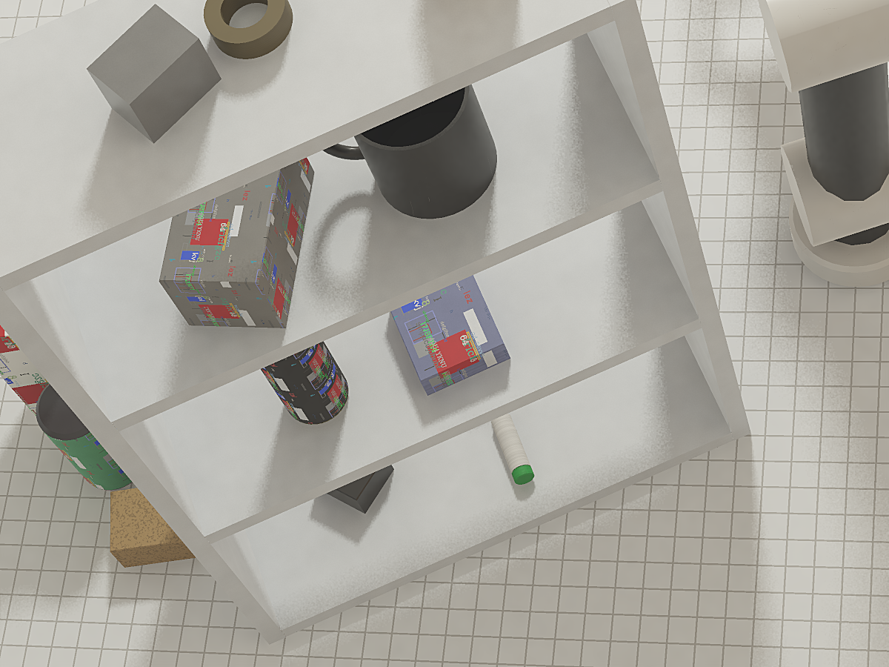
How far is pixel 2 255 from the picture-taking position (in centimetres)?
156.7

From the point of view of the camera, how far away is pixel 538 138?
1780 mm

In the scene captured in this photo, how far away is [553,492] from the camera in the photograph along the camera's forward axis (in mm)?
2139

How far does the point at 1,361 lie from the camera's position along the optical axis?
2.16m

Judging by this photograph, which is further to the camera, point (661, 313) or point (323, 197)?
point (661, 313)

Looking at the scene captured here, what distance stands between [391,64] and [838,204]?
0.64 meters

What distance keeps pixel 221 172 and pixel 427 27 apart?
161 mm

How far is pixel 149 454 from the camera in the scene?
1855 millimetres

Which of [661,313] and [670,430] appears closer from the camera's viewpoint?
[661,313]

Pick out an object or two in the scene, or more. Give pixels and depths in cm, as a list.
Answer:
- box [450,335]: 194.6 cm

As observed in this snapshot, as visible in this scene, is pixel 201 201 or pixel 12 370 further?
pixel 12 370

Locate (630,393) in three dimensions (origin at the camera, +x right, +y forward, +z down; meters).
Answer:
(0.164, 2.165, 0.052)

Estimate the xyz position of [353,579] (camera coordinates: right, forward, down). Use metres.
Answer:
(-0.079, 2.144, 0.214)

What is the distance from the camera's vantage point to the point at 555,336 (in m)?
1.96

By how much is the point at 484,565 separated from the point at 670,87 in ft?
1.64

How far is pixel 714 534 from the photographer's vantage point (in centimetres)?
210.7

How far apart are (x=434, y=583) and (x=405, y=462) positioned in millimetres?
114

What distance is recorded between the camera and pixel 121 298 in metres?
1.80
